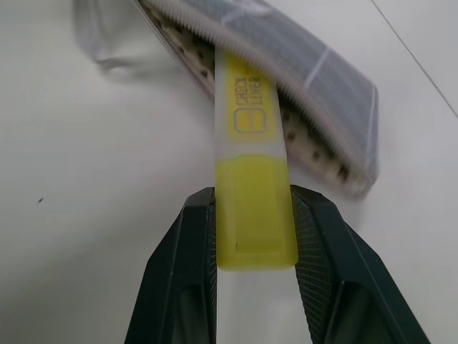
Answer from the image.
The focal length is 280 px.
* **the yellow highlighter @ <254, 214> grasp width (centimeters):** 2.4
